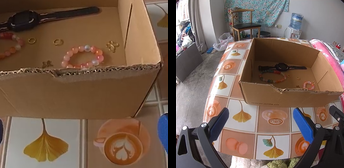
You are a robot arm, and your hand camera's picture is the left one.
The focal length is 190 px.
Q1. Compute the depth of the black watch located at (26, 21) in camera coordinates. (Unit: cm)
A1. 31.8 cm

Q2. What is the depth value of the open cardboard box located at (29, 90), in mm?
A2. 172 mm

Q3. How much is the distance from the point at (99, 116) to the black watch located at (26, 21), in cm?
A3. 20.9 cm

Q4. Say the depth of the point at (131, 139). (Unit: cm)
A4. 23.1 cm

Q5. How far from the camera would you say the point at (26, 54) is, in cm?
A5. 30.2 cm

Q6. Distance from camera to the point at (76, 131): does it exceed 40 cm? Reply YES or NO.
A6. NO

